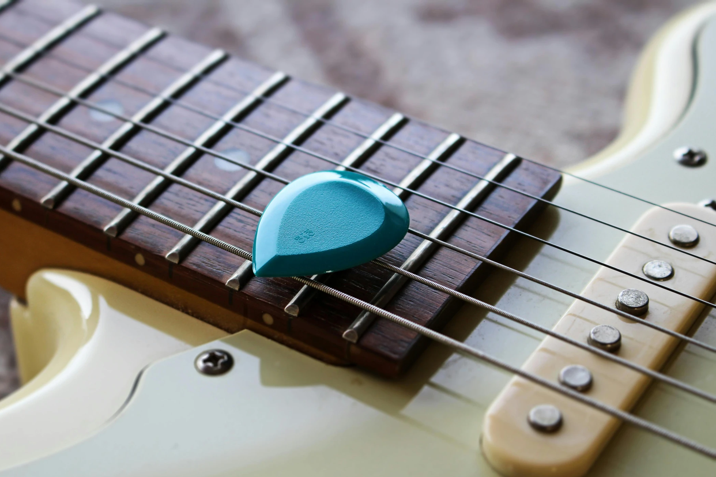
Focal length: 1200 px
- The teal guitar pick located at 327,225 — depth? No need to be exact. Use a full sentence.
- The scene depth at the teal guitar pick located at 327,225 is 0.21 meters.
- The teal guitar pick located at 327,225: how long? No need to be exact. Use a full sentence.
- At its longest, the teal guitar pick located at 327,225 measures roughly 0.03 meters.
